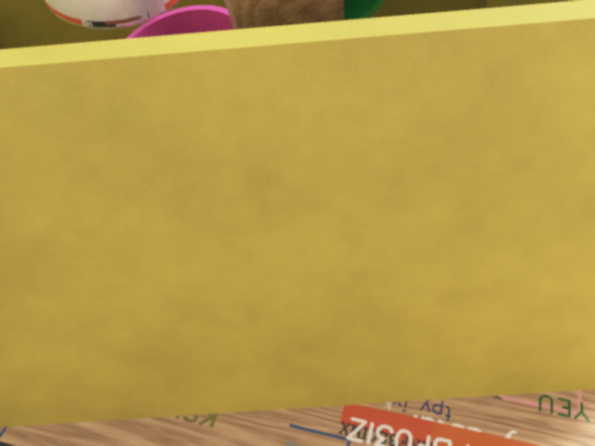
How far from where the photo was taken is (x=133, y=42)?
7.21 inches

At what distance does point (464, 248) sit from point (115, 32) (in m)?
0.358

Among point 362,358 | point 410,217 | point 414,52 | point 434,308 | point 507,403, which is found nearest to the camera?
point 414,52

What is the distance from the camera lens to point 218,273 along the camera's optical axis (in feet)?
0.822

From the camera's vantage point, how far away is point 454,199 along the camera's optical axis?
0.735 ft

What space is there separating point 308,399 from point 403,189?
0.156m

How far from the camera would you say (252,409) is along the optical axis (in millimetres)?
336

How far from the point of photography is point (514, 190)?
0.727 ft

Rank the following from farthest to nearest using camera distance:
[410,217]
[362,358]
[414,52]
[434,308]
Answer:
[362,358], [434,308], [410,217], [414,52]

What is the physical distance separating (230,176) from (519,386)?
0.207m

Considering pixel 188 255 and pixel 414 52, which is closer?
pixel 414 52

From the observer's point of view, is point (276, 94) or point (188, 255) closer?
point (276, 94)

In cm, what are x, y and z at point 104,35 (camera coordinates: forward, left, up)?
(49.0, 15.2, 14.7)

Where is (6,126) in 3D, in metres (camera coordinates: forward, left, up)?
(0.194, 0.091, 0.030)

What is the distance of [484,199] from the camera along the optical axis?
224 mm

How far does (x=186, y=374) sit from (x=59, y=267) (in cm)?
9.4

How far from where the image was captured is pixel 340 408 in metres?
0.335

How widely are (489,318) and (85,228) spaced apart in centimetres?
17.7

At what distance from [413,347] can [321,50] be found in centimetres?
16.6

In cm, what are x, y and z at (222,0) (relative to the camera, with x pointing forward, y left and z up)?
(47.2, 5.7, 16.9)

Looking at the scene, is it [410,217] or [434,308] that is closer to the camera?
[410,217]

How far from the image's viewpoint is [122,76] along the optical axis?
0.599 ft

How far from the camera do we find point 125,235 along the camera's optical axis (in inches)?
9.15
